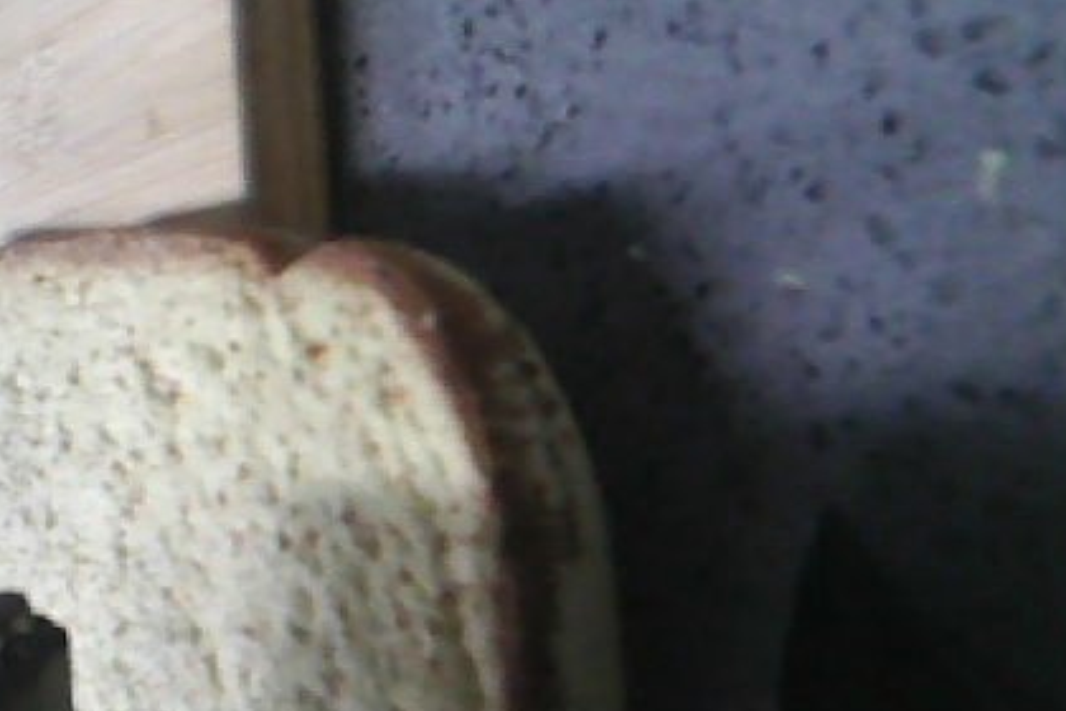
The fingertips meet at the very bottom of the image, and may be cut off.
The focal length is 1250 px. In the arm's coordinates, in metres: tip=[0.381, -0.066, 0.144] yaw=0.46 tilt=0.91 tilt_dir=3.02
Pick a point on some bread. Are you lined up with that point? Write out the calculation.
Bread: at (288, 483)
Spot straight below the gripper: (477, 667)
Offset right in the picture ≈ -0.025 m
Offset up in the picture ≈ 0.017 m
Picture right, in the arm's axes = (cos(yaw), sin(yaw)) = (cos(0.46), sin(0.46)) = (0.896, 0.444)
Picture up, in the arm's axes = (-sin(yaw), cos(yaw)) = (-0.444, 0.896)
Move = offset right × picture right + offset up × picture up = -0.025 × (0.896, 0.444) + 0.017 × (-0.444, 0.896) = (-0.030, 0.004) m
Goal = tip + move = (0.381, -0.066) + (-0.030, 0.004) = (0.351, -0.062) m
Distance to move = √((-0.030)² + 0.004²) = 0.030 m
Lined up (within 0.02 m)? 0.030 ≥ 0.02, so no
